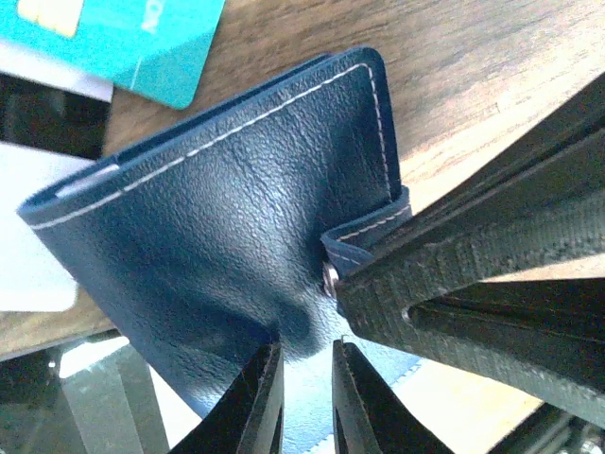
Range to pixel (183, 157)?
approximately 6.8 centimeters
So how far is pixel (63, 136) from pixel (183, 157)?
approximately 2.7 centimeters
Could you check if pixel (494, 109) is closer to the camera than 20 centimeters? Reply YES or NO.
YES
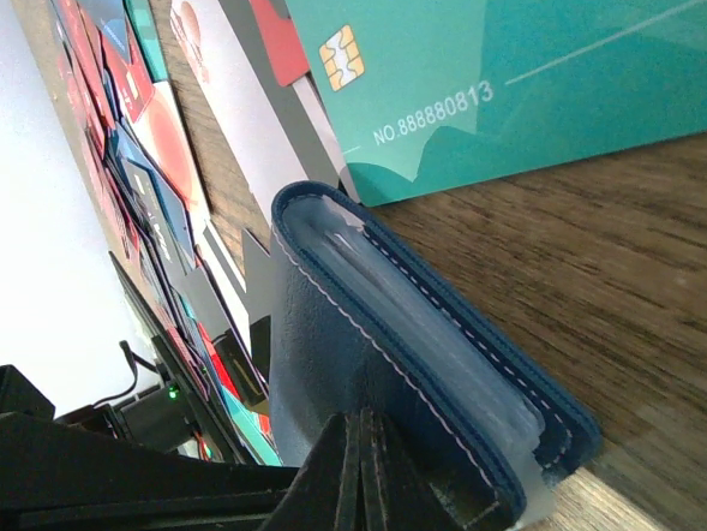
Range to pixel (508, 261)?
approximately 7.4 centimeters
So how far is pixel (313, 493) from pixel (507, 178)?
approximately 5.2 centimeters
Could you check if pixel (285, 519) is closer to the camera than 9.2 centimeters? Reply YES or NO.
YES
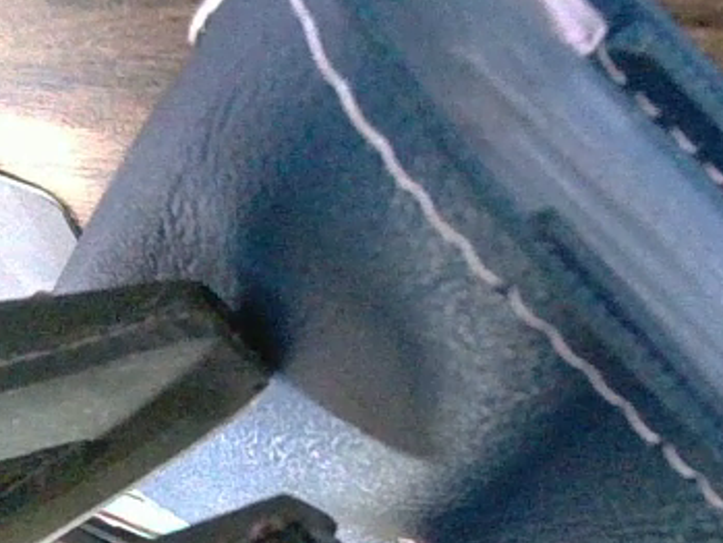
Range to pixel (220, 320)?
approximately 6.1 centimeters
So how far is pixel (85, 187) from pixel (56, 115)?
approximately 1.2 centimeters
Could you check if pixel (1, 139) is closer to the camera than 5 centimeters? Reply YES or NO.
NO
